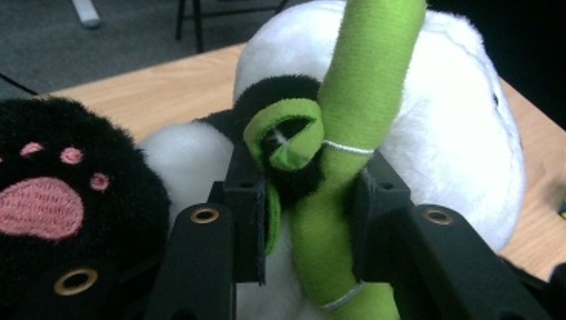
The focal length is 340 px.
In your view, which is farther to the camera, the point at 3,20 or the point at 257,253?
the point at 3,20

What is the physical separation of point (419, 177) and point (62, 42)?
154.6 cm

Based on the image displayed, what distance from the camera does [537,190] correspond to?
420mm

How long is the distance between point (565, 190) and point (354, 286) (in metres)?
0.47

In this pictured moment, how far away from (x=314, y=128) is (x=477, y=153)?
0.05 metres

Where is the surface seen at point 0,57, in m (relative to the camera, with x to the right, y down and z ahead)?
(-1.038, -0.376, 1.170)

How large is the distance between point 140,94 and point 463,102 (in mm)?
372

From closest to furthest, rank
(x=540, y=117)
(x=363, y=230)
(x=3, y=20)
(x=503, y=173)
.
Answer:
(x=363, y=230) < (x=503, y=173) < (x=540, y=117) < (x=3, y=20)

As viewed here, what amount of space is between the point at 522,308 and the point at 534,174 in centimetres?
47.7

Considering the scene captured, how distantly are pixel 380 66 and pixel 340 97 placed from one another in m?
0.01

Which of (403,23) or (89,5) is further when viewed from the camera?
(89,5)

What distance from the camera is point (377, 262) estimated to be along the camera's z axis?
3.18 inches

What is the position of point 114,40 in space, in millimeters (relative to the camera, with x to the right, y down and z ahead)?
(-684, -484, 1312)

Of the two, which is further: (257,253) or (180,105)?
(180,105)

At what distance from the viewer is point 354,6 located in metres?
0.08

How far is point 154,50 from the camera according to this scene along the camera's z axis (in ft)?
4.34

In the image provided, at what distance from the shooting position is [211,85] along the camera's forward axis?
420 millimetres

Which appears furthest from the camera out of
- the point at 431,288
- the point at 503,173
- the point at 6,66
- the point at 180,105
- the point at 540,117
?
the point at 6,66

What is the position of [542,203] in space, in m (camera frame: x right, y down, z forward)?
(0.310, 0.052, 0.410)

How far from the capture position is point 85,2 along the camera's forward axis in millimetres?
1352

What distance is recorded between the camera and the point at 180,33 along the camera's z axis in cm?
132.6

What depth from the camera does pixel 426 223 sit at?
0.233 ft

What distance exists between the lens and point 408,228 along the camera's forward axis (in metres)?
0.07
